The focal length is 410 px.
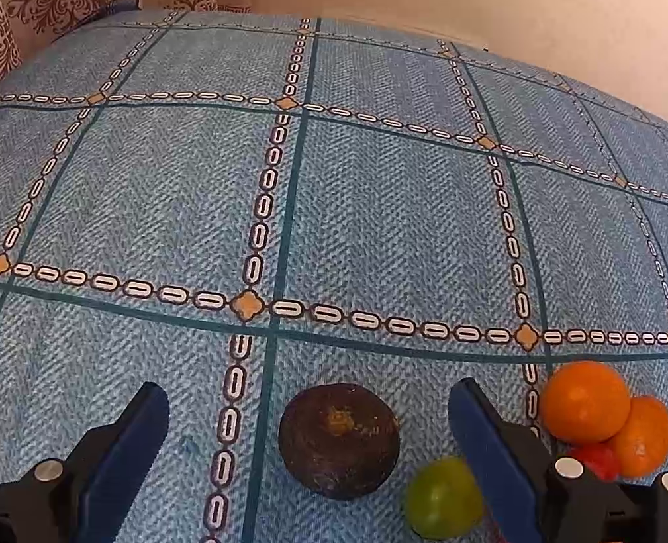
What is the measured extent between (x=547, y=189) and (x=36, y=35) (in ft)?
1.665

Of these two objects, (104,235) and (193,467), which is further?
(104,235)

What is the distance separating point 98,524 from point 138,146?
18.8 cm

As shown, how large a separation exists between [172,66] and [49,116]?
0.092m

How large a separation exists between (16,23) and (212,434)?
0.447 m

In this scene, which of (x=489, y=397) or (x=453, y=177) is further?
(x=453, y=177)

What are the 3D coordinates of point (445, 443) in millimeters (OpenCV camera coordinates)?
(45, 67, 145)

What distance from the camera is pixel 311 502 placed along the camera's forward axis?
0.126m

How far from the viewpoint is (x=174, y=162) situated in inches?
7.51

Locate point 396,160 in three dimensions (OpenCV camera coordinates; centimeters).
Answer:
(3.5, -6.0, 21.5)

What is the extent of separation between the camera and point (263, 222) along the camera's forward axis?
0.592 feet

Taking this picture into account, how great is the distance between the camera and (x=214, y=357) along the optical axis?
14.8 cm

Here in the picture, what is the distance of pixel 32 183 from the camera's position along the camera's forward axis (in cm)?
17.4

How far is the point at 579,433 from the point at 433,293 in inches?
3.57

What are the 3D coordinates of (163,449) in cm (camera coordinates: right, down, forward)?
(-6.1, 6.5, 12.8)

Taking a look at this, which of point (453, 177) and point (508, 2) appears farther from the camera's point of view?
point (508, 2)

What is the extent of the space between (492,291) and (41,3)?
0.496 metres

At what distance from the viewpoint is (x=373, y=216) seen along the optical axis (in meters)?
0.192

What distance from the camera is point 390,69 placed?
27.6 cm

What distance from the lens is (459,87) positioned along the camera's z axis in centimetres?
27.9

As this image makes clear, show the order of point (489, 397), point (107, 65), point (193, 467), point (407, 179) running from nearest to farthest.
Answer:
point (193, 467) < point (489, 397) < point (407, 179) < point (107, 65)

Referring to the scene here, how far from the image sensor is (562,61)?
0.834 metres

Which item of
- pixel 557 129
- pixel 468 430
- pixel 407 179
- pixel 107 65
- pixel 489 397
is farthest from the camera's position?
pixel 557 129
